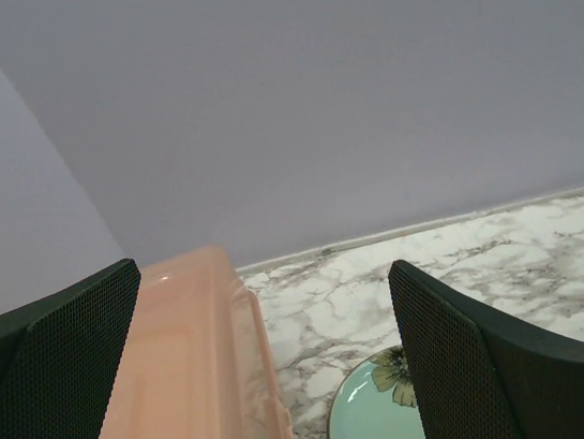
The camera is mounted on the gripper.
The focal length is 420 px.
- pixel column 509, row 384 z distance from camera (inches): 2.9
- pixel column 53, row 365 depth (from camera) (inches): 3.7
- pixel column 90, row 43 camera depth (inches): 22.6
- pixel column 204, row 167 depth (inches): 27.0
- pixel column 90, row 43 to pixel column 294, row 116 dist (inches): 12.1
- depth to pixel column 365, row 100 (inches): 24.8
- depth to pixel column 243, row 49 (inches): 23.1
